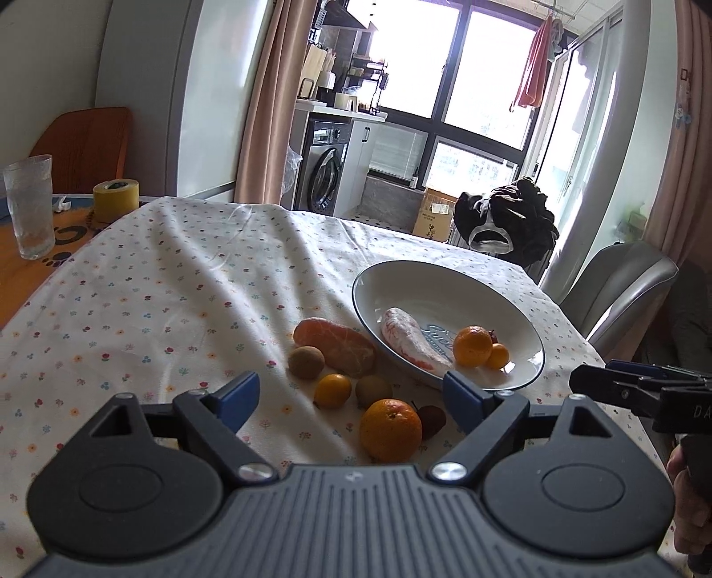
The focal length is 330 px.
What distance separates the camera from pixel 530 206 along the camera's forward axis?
112.1 cm

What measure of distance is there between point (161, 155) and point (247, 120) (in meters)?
0.372

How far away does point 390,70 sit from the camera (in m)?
2.396

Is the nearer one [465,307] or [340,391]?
[340,391]

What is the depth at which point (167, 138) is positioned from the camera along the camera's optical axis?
2.605ft

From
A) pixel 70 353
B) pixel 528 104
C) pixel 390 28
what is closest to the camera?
pixel 70 353

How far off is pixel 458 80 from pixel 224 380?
290.0cm

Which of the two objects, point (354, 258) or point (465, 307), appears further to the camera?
point (354, 258)

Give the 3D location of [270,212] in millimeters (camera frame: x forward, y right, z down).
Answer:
(529, -136, -140)

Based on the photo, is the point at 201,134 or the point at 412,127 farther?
the point at 412,127

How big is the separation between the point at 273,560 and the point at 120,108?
1224 mm

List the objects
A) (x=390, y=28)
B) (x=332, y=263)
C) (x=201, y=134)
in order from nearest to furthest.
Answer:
(x=332, y=263)
(x=201, y=134)
(x=390, y=28)

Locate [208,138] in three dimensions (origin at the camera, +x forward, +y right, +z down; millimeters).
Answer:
(915, -468, -513)

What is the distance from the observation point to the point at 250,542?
0.128 feet

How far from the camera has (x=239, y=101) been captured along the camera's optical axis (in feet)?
3.199

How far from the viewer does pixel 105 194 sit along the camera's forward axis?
1.232ft

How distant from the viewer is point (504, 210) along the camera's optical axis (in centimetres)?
115.5

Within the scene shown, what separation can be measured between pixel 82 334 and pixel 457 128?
9.405 feet

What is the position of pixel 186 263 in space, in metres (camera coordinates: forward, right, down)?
(0.331, -0.182, -0.037)

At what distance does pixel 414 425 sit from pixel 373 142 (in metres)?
2.735

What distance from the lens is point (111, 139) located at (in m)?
0.737

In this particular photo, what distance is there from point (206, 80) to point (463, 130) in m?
2.261

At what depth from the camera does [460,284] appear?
38.9cm
